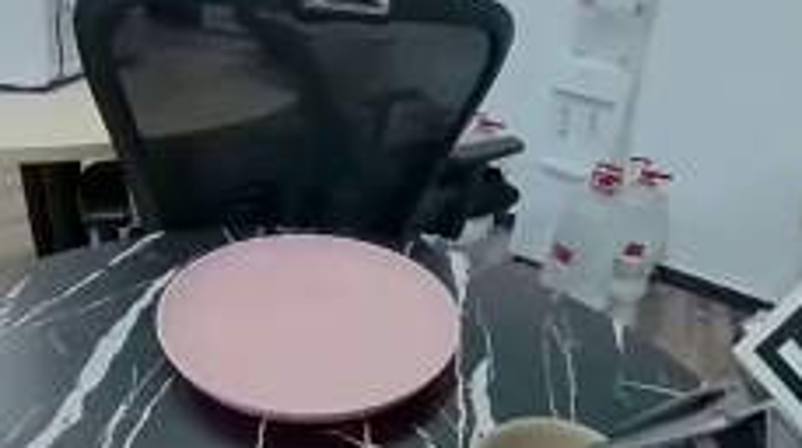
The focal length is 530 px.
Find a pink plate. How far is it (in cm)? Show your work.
Location: (309, 330)
Opposite edges: (159, 330), (460, 330)
Size in pixels = 460 − 159 = 301 px
Physical size ≈ 24.1 cm
Depth = focal length × physical size ÷ size in pixels = 530 × 24.1 ÷ 301 = 42.4 cm
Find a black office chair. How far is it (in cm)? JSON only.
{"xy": [295, 64], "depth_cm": 55.5}
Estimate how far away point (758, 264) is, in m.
2.022
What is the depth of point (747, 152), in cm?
190.5
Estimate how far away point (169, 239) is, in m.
0.548
